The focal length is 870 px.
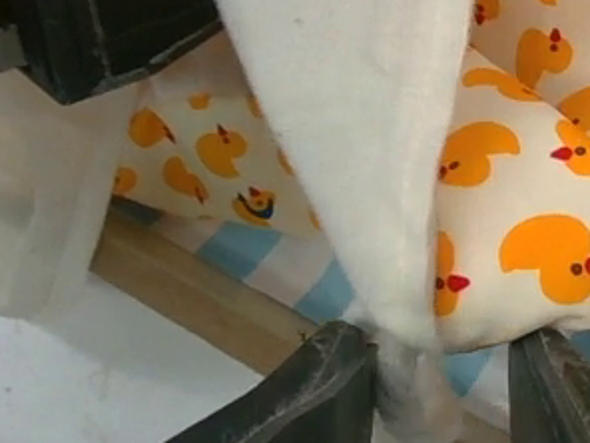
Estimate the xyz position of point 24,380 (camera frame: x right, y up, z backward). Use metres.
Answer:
(-0.119, -0.072, -0.418)

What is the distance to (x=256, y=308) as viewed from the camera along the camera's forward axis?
247 mm

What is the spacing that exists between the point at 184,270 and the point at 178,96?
0.049 metres

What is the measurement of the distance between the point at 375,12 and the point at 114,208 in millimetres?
158

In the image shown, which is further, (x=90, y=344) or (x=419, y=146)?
(x=90, y=344)

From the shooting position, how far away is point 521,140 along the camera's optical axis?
0.505 ft

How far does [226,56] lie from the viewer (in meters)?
0.245

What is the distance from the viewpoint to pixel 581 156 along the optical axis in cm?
15.0

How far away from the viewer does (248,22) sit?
0.485 feet

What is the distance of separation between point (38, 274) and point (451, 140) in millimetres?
157

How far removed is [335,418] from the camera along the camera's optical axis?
0.100 metres

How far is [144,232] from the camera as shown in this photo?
27.2 cm

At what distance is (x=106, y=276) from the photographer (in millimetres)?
264

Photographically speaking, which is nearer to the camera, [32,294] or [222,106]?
[222,106]

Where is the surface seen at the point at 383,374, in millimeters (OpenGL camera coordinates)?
(15, -25, -142)

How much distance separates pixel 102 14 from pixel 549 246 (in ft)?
0.328

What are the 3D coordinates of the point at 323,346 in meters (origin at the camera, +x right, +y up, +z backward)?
(0.005, -0.018, -0.130)

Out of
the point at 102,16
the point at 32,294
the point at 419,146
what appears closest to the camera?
the point at 419,146

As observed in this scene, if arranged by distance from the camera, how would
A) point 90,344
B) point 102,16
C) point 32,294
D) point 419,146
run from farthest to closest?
1. point 90,344
2. point 32,294
3. point 102,16
4. point 419,146

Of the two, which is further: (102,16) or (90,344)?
(90,344)

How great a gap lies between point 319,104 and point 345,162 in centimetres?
1.1

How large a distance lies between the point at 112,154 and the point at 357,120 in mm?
133

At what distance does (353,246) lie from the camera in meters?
0.140
